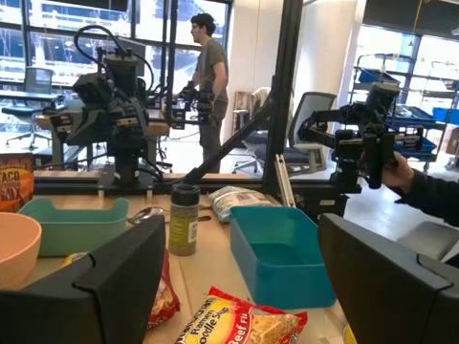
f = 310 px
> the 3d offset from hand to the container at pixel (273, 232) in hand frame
The fingertips will meet the container at pixel (273, 232) after a gripper-frame move of 3.2 inches right, 8.8 inches down and 14.9 inches forward.
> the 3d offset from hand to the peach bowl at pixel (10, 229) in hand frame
The fingertips will meet the peach bowl after a gripper-frame move of 11.2 inches left, 5.8 inches down and 10.0 inches forward.
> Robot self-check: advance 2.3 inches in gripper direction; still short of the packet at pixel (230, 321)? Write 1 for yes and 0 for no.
1
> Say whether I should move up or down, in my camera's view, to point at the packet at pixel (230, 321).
Judging by the wrist camera, the tool tip reaches alignment with the packet at pixel (230, 321) by moving down.
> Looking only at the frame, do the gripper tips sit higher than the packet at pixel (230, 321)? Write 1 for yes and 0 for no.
1.
